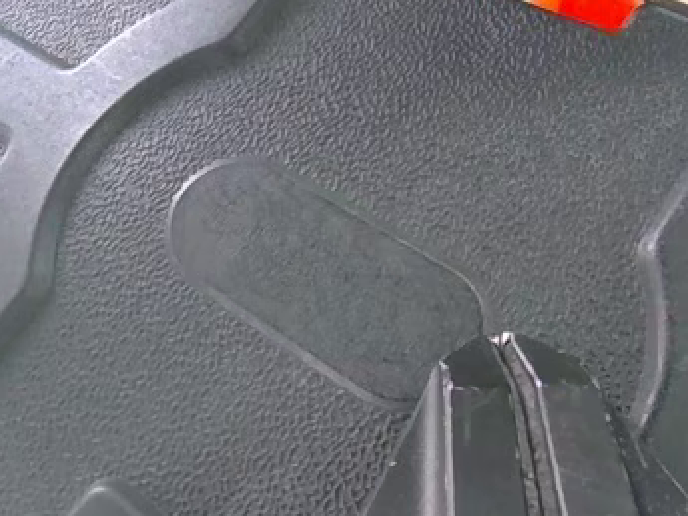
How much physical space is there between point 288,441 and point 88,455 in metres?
0.03

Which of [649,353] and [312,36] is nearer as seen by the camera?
[649,353]

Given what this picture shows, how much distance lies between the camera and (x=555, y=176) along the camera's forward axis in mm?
119

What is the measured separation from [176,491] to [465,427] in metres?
0.07

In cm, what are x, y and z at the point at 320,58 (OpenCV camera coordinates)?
(-0.4, -3.5, 14.1)

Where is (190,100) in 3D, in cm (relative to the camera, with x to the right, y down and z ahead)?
(-2.7, -2.8, 14.7)

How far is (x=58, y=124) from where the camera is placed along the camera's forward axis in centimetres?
15.3

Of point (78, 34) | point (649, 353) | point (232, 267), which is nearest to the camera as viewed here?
point (649, 353)

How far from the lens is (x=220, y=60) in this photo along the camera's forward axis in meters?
0.15

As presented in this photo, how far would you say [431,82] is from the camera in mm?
132

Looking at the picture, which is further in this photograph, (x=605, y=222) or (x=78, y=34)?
(x=78, y=34)

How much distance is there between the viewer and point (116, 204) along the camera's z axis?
14.1 centimetres

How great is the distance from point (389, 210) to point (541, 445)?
0.07 m

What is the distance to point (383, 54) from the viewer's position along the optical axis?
5.39 inches

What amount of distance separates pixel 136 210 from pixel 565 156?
71mm

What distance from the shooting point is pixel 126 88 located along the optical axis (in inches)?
5.94

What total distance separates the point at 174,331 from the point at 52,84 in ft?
0.20

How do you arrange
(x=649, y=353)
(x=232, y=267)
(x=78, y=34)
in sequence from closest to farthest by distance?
1. (x=649, y=353)
2. (x=232, y=267)
3. (x=78, y=34)

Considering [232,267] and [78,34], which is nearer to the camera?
[232,267]

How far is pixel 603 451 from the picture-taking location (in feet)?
0.23

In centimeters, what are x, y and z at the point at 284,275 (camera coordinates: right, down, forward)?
(-0.9, 0.3, 12.5)

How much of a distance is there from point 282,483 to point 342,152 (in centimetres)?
5.4

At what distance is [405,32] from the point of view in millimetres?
137
